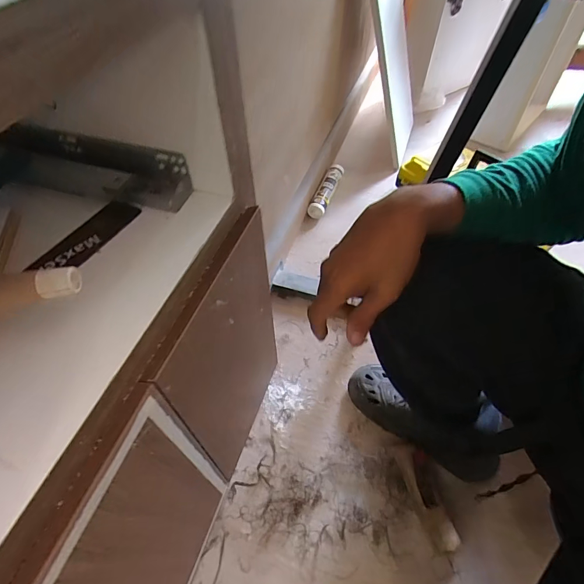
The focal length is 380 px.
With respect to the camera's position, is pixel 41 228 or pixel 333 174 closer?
pixel 41 228

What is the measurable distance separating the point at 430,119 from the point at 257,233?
3.896 ft

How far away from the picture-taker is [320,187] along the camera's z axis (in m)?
1.098

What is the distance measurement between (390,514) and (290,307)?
46.5 centimetres

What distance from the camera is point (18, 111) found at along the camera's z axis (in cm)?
17.2

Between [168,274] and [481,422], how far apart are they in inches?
20.08

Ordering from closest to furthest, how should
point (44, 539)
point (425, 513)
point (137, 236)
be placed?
point (44, 539) → point (137, 236) → point (425, 513)

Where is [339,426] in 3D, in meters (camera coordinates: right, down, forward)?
(0.095, 0.269, 0.752)

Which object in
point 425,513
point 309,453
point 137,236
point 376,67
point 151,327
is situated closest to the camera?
point 151,327

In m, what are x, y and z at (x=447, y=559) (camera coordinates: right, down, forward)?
(0.251, 0.432, 0.605)

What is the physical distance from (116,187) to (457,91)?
1429mm

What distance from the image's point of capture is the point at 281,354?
2.779ft

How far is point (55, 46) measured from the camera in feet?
0.588

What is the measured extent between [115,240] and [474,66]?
1.509 meters

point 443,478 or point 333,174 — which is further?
point 333,174

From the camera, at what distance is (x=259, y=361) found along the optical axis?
61.6 cm

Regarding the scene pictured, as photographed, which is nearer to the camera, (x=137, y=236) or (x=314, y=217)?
(x=137, y=236)

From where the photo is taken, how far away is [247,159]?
0.420 meters

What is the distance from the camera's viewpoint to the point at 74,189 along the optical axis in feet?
1.376

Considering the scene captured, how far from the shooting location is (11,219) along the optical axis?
393 millimetres

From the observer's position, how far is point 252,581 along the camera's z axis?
0.602 meters

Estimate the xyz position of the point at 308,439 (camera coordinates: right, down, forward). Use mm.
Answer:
(33, 291, 742)

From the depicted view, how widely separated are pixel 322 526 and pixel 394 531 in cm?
12.2
